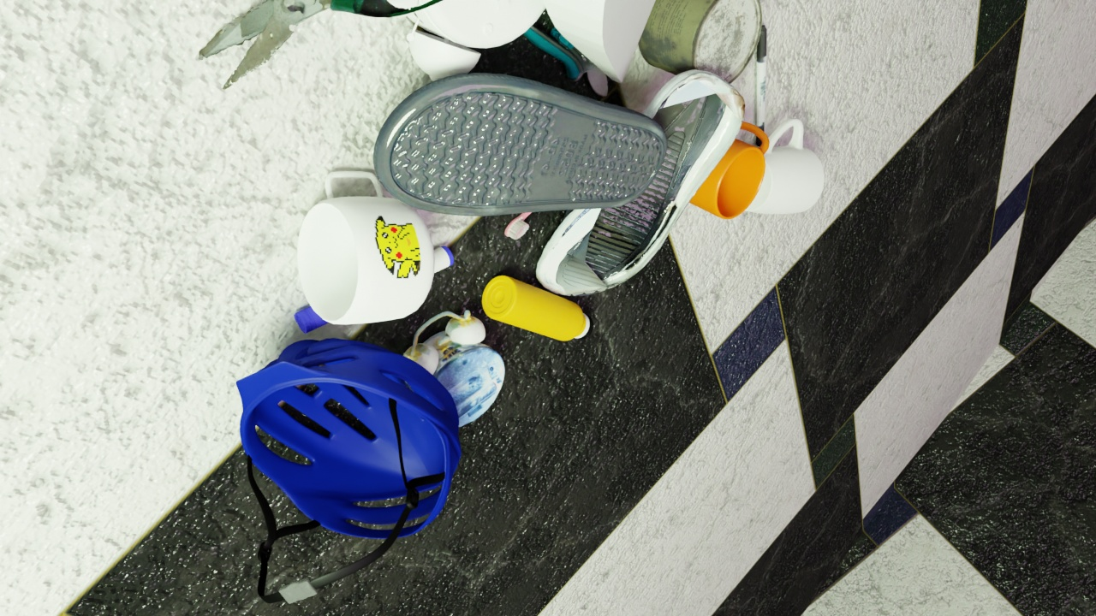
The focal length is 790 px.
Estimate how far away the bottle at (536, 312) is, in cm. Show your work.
Edge pixels: (482, 292), (589, 330)
True size ≈ 11.5 cm
Size in pixels = √((589 − 482)² + (330 − 292)²) = 114 px
Distance from the camera = focal length × true size / size in pixels = 790 × 11.5 / 114 = 79.7 cm
